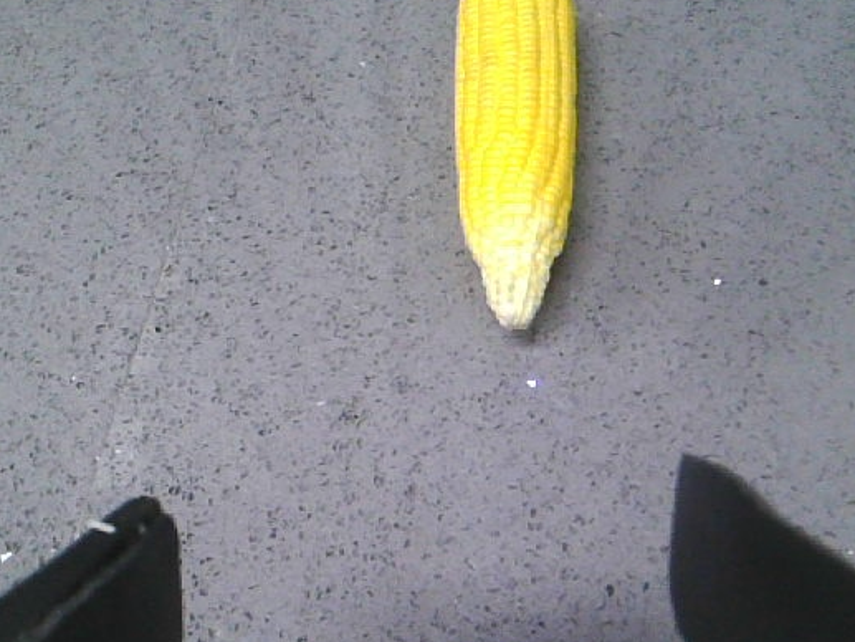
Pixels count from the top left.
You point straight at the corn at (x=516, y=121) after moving 3cm right and 4cm up.
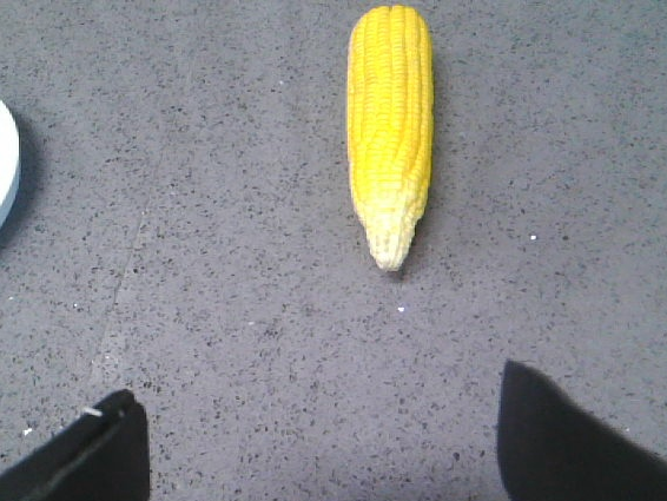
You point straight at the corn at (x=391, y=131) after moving 4cm right and 3cm up.
